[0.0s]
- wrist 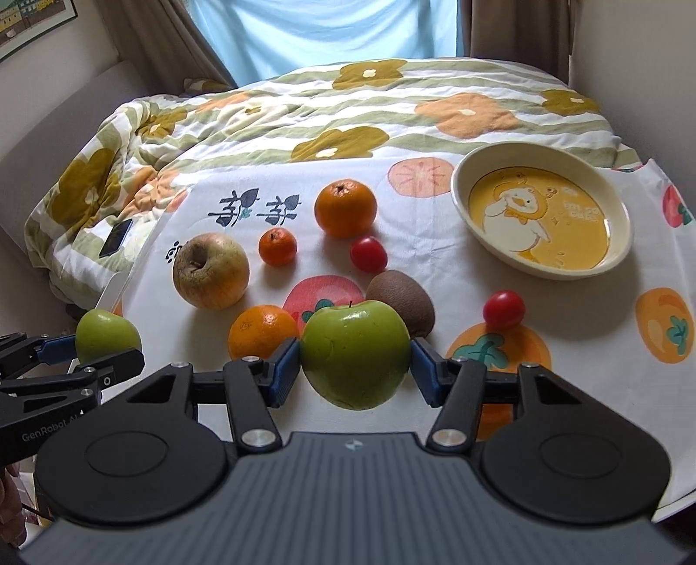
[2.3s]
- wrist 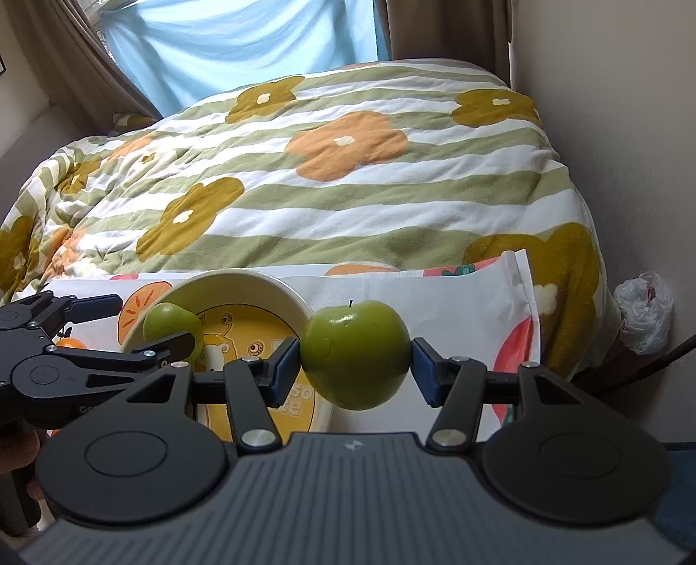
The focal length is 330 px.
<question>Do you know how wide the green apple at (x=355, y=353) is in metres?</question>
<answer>0.045 m.</answer>
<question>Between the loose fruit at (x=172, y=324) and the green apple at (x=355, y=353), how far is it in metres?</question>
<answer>0.165 m.</answer>
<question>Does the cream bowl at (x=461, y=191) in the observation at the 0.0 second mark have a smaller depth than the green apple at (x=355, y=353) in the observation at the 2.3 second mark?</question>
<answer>Nope.</answer>
